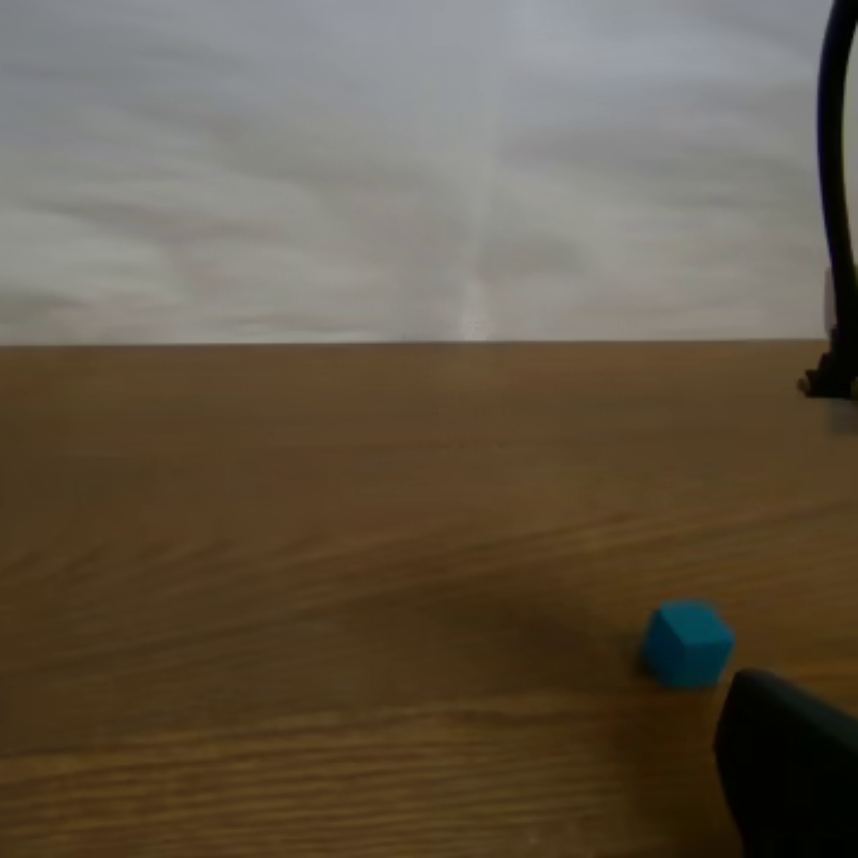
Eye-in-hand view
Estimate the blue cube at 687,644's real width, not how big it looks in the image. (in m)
I'd estimate 0.038 metres.

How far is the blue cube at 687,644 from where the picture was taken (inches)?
Around 13.2 inches.

